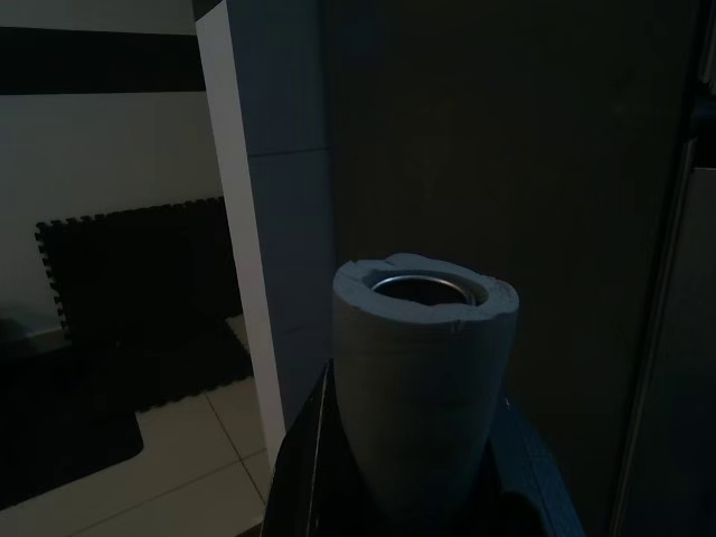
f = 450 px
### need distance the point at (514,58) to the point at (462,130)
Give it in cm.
8.9

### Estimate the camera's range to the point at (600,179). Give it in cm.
36.7

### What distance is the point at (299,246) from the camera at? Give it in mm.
727

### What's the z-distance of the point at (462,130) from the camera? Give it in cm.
47.8

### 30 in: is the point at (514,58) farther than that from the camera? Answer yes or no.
No

